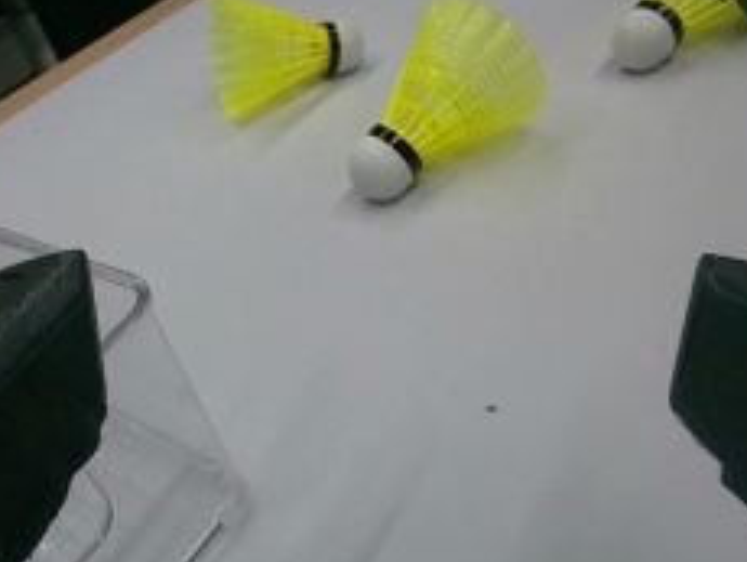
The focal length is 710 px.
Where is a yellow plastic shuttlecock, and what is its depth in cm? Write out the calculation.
Position in the image: (277, 50)
Endpoints: (212, 55), (362, 55)
Size in the image = 362 - 212 = 150 px
True size ~ 8.1 cm
Distance from the camera = focal length * true size / size in the image = 710 * 8.1 / 150 = 38.3 cm
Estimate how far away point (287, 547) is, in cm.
18.6
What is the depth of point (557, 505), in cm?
17.8
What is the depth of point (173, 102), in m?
0.422
